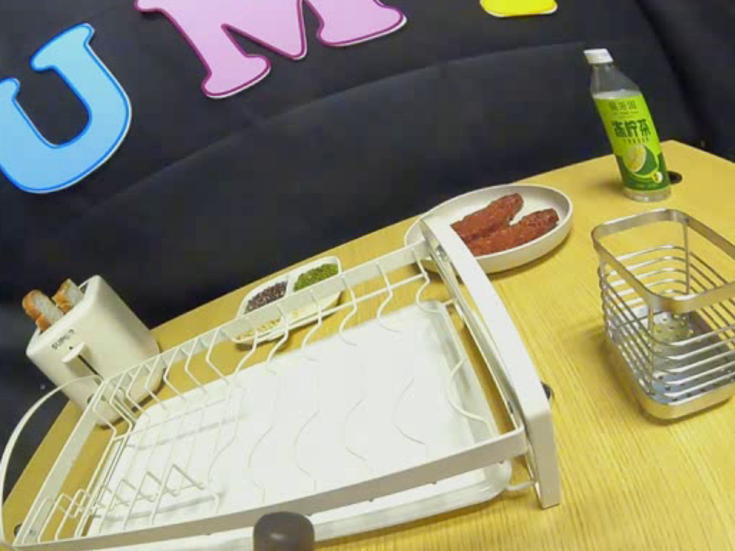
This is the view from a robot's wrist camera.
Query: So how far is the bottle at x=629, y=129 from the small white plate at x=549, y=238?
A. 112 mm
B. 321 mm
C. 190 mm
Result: C
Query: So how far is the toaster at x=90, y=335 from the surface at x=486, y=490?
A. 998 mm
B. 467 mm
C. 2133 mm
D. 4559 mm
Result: B
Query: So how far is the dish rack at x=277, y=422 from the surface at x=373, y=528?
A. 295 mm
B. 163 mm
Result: B
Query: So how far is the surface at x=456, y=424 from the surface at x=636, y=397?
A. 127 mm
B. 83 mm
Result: A
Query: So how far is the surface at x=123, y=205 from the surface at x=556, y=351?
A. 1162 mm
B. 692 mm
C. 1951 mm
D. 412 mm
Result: B
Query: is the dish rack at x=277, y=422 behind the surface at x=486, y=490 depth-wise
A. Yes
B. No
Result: A
